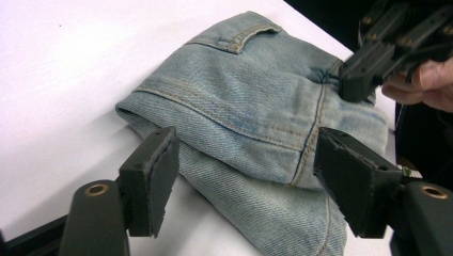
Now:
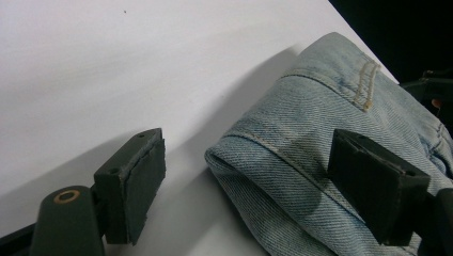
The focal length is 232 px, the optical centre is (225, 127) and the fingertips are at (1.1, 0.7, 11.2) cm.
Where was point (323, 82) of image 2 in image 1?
[202, 43]
